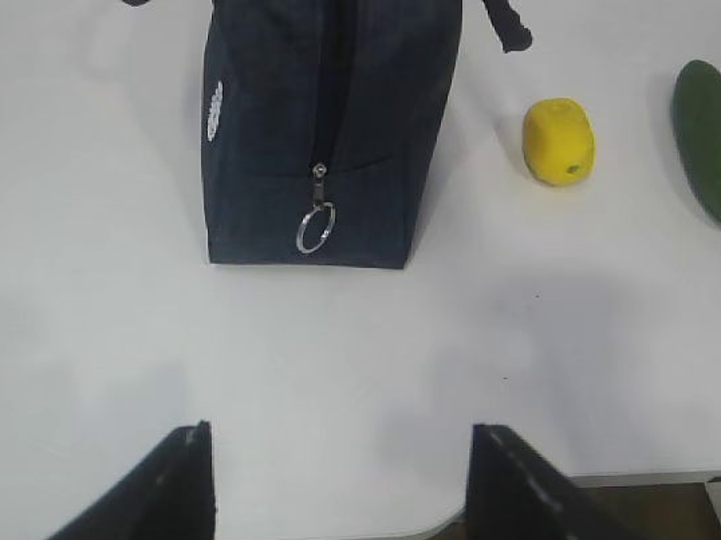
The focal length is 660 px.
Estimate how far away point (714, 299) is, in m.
0.436
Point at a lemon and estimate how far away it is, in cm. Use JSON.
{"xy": [559, 148], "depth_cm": 46.3}
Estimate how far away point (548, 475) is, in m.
0.097
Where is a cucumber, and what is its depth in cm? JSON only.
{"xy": [717, 150], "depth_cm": 47.2}
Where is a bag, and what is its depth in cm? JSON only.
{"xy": [326, 90], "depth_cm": 31.1}
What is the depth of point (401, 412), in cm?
37.7
